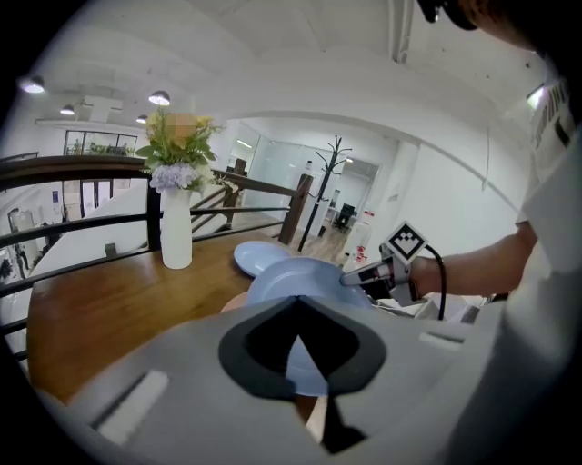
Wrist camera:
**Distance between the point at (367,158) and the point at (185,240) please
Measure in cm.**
374.5 cm or so.

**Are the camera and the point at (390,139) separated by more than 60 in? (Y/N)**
Y

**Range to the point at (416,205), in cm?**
Around 121.6 cm.

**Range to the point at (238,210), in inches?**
36.4 in, roughly.

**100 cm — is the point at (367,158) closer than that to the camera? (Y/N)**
N

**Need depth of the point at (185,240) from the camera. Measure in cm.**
Somewhere near 33.4 cm.

